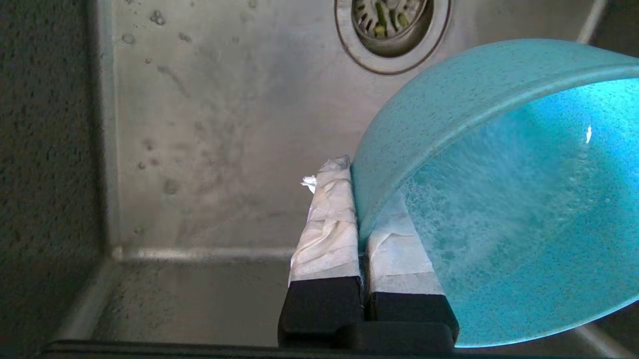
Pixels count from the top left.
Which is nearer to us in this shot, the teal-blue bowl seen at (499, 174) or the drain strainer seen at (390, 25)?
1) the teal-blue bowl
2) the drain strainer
1

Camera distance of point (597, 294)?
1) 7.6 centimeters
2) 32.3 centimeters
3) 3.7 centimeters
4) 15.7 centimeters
4

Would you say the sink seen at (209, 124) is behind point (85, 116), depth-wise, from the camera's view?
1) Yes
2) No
1

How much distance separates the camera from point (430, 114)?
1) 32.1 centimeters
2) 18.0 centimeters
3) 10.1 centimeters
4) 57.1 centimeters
3

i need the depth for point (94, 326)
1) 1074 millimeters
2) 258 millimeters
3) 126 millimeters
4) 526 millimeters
2

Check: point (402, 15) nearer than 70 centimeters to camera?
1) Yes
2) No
1

